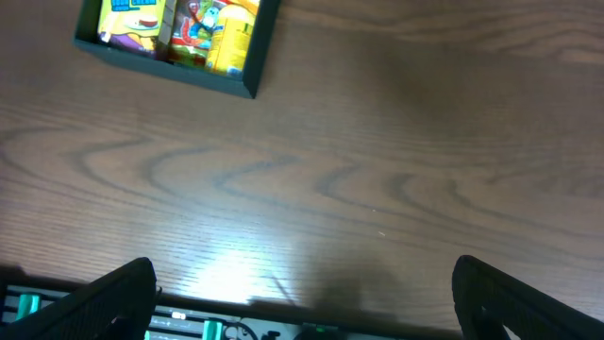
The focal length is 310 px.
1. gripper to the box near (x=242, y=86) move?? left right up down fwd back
Go 6.9 cm to the left, 1.0 cm up and 29.5 cm forward.
